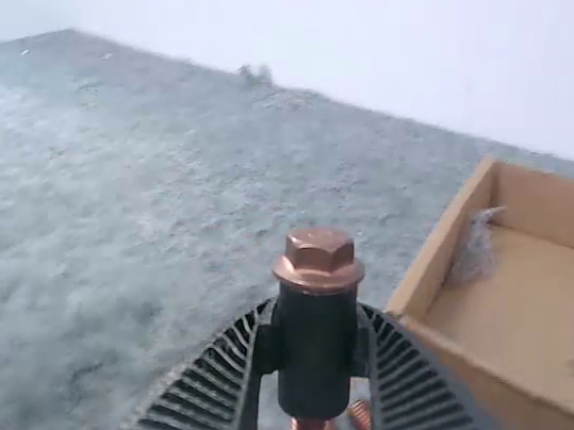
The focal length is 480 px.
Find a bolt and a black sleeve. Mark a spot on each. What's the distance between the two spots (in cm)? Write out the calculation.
Bolt: at (320, 257), depth ≈ 11.0 cm
Black sleeve: at (313, 354), depth ≈ 11.6 cm
Offset across the image ≈ 2.4 cm
Depth offset = 11.6 - 11.0 = 0.6 cm
Total distance = sqrt(offset across the image^2 + depth offset^2) = sqrt(2.4^2 + 0.6^2) = 2.5 cm
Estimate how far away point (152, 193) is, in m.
0.36
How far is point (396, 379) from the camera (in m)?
0.10
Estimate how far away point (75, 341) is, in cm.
23.7
